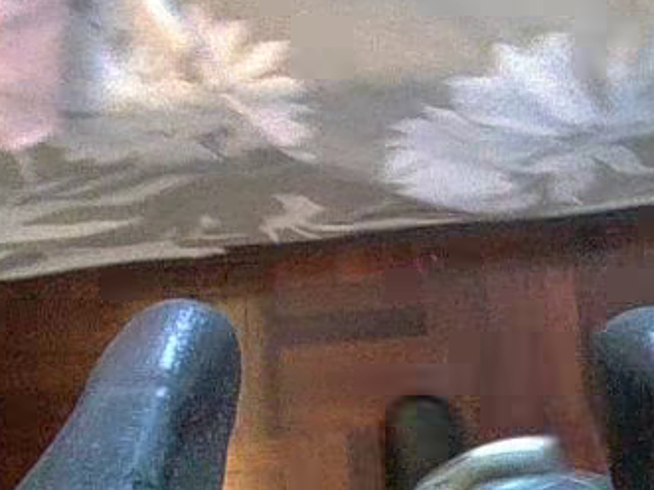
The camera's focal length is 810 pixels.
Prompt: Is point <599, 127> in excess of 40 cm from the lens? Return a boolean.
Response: false

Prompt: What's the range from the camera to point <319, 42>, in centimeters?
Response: The camera is 27.0 cm from point <319, 42>.

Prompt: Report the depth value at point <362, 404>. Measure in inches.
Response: The camera is 25.9 in from point <362, 404>.

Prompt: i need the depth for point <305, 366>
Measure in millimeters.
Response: It's roughly 666 mm from the lens.

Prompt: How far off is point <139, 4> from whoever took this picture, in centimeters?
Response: Its depth is about 26.1 cm.

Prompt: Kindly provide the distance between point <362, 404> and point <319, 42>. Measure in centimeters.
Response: The distance is about 43.8 cm.

